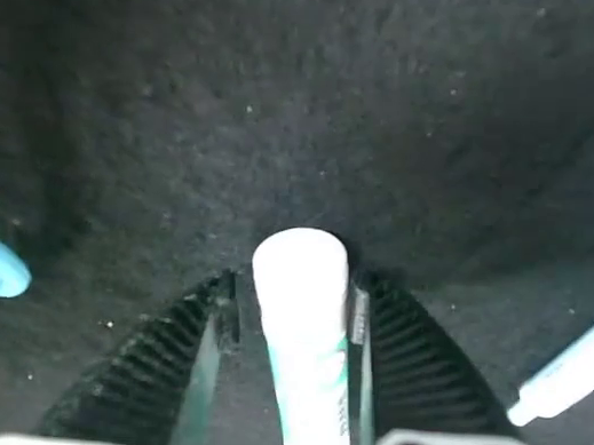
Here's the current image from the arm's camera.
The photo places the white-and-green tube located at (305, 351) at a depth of 12.3 centimeters.
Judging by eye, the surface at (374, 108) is 9.6 centimeters from the camera.
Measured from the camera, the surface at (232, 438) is 17.1 centimeters away.
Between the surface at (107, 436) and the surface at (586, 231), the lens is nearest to the surface at (107, 436).
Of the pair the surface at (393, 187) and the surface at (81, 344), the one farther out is the surface at (81, 344).
